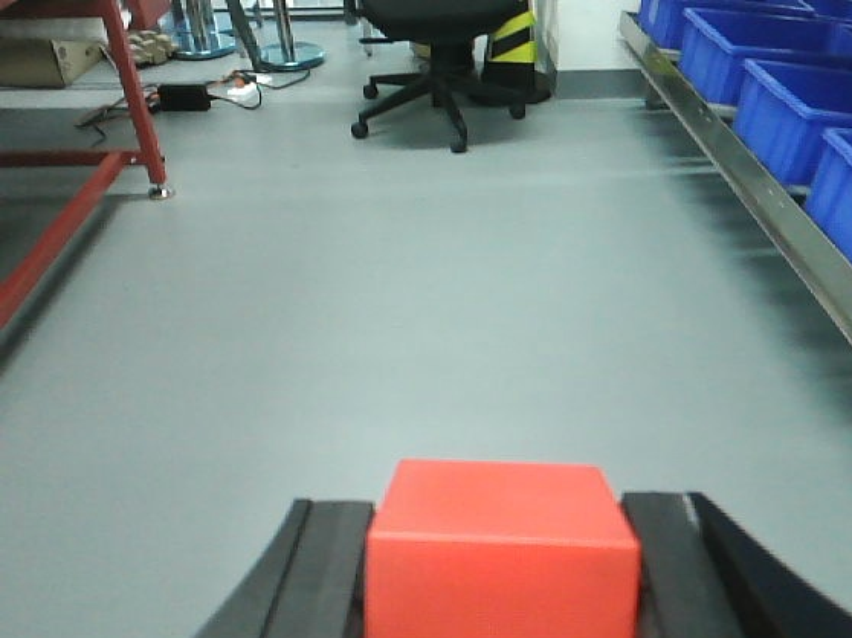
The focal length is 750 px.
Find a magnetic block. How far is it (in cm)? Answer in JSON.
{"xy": [504, 565], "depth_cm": 9.4}
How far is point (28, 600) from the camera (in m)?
1.20
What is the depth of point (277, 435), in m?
1.52
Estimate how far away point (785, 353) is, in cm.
174.2
